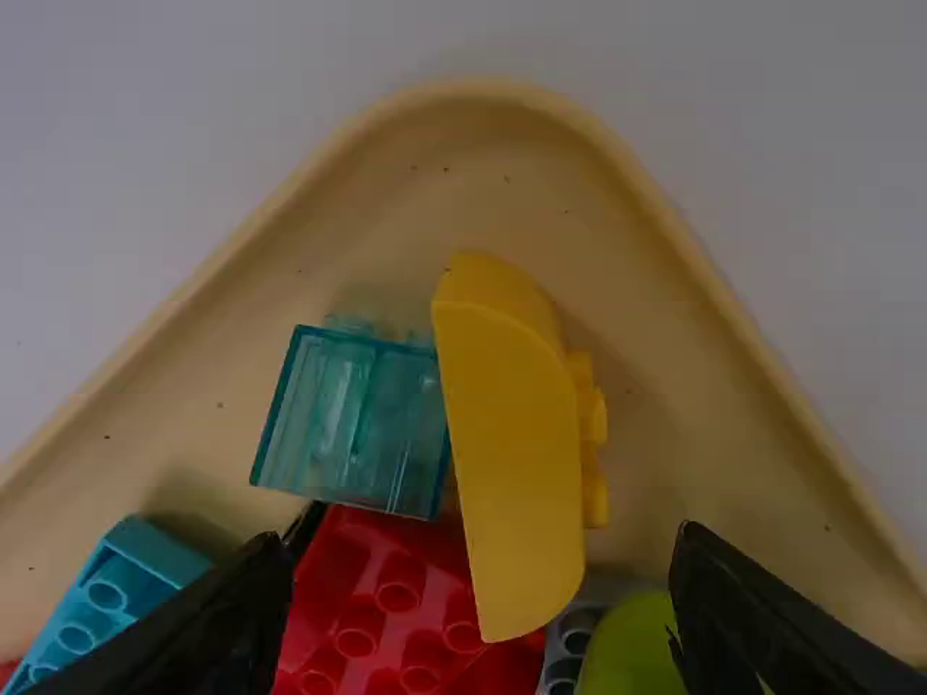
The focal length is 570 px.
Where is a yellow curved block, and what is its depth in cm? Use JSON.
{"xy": [523, 398], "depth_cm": 8.7}
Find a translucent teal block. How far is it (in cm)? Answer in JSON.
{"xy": [355, 430], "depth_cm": 10.2}
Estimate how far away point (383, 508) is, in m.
0.102
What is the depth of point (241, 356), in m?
0.121
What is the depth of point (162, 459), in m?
0.132
